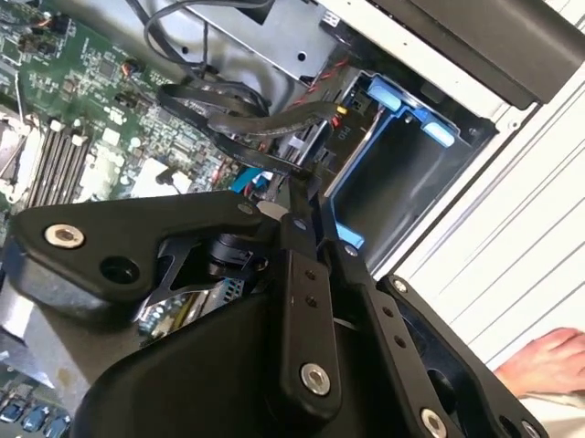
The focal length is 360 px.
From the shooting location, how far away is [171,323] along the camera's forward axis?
15.81 inches

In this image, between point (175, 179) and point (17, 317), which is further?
point (175, 179)

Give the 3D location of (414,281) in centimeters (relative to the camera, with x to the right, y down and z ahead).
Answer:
(13.1, 6.8, 38.5)

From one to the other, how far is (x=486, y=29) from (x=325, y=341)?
143 mm

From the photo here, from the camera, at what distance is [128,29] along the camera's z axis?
0.992 feet

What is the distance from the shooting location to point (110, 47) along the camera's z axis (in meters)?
0.300

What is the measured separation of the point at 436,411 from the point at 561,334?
0.592 meters

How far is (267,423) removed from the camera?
0.063m

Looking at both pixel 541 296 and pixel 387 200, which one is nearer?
pixel 387 200

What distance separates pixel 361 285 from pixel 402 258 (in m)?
0.102

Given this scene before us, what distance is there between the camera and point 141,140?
0.329 metres

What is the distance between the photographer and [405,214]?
8.43 inches

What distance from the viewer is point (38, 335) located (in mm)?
67

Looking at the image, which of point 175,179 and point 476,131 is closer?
point 476,131

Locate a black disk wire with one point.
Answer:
(247, 128)

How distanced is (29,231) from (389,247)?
0.177m

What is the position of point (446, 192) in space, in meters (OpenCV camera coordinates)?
(0.078, -0.012, 0.182)

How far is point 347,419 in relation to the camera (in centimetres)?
6.9
